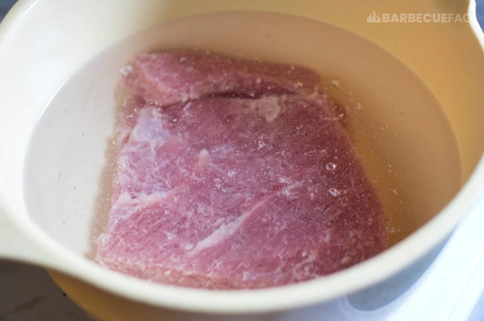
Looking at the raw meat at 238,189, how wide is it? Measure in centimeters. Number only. 14.0
